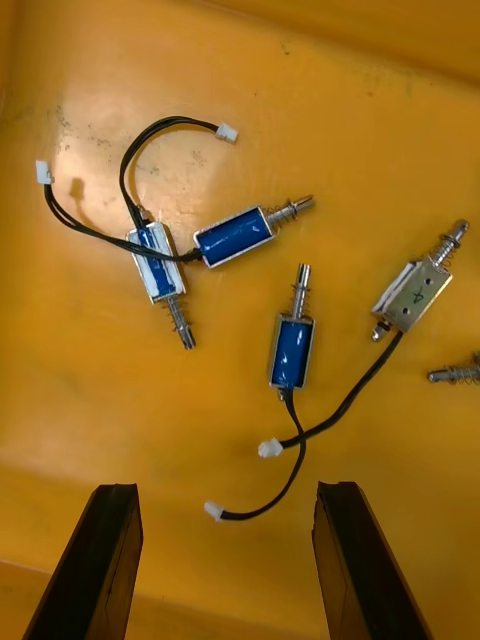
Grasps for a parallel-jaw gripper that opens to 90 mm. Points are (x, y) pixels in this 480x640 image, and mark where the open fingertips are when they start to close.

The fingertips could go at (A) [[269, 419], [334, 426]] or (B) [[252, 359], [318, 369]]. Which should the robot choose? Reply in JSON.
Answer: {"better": "B", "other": "slips"}

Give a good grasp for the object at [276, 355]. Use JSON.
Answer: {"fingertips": [[243, 362], [329, 368]]}

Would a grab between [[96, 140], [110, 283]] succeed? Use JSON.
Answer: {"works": true}

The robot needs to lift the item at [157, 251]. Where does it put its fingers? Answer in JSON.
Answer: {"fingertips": [[125, 145], [259, 273]]}

